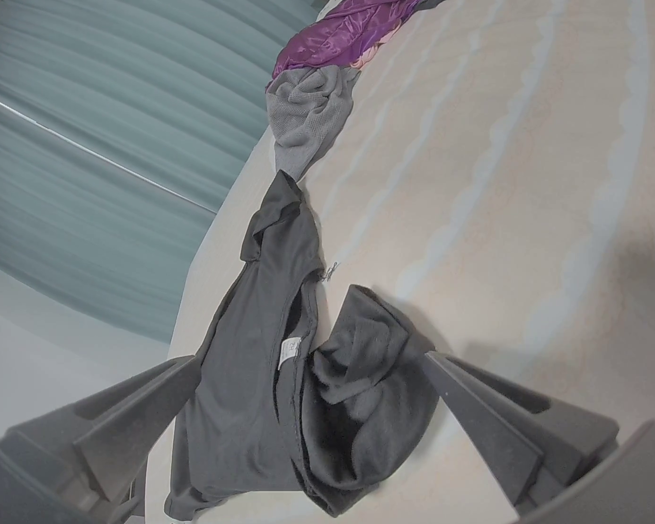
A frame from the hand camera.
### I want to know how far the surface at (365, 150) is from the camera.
The surface at (365, 150) sits about 25.6 cm away.

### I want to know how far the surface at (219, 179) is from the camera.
The surface at (219, 179) sits about 149.9 cm away.

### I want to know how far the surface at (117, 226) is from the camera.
The surface at (117, 226) sits about 141.4 cm away.

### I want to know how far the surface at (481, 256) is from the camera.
The surface at (481, 256) sits about 12.3 cm away.

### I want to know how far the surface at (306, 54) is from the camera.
The surface at (306, 54) sits about 35.1 cm away.

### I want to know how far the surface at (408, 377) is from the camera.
The surface at (408, 377) sits about 12.3 cm away.

